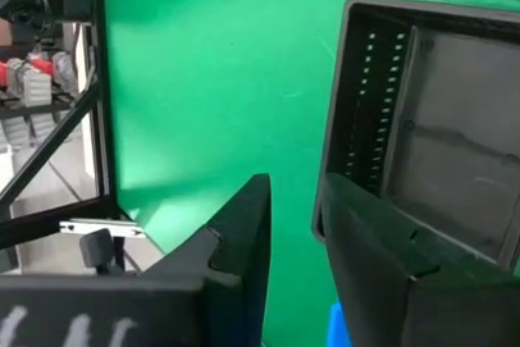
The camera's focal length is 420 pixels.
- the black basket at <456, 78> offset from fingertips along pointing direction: 14.6cm
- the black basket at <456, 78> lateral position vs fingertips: 10.9cm to the right
